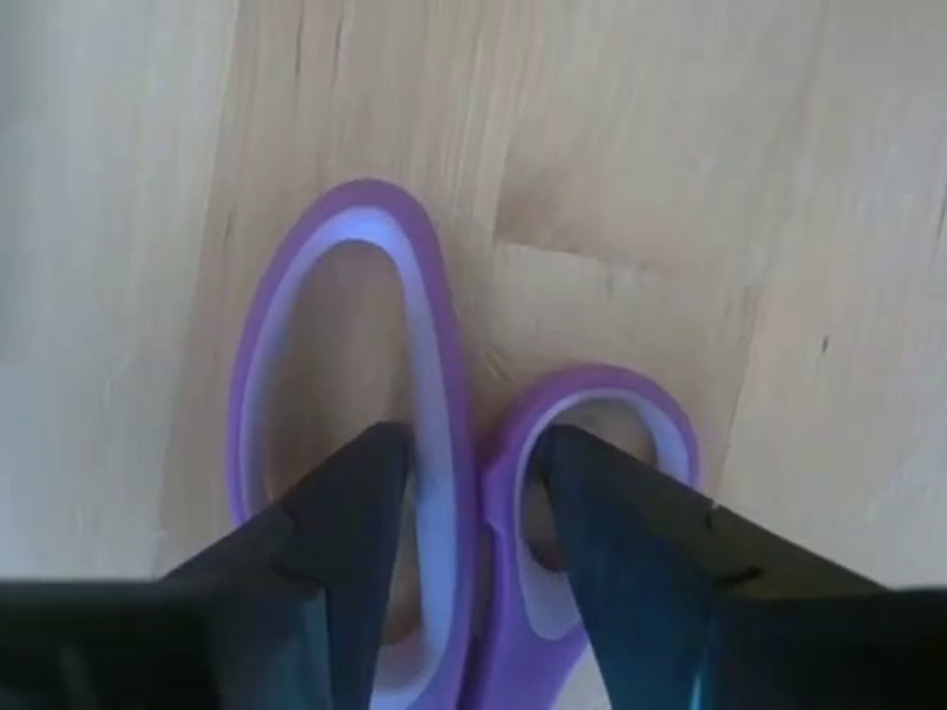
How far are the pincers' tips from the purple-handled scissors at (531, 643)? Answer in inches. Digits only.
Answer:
1
